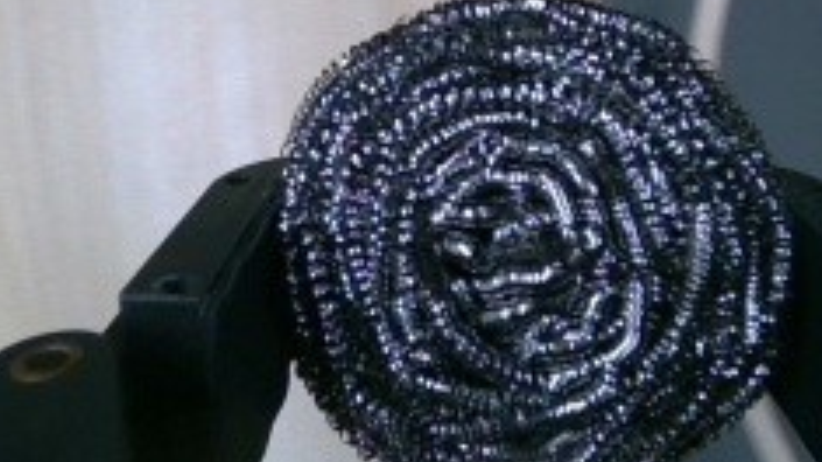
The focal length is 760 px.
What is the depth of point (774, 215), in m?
0.068
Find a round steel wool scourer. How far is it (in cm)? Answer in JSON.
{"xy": [533, 229], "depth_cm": 6.4}
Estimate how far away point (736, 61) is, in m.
0.207
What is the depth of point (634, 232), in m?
0.065
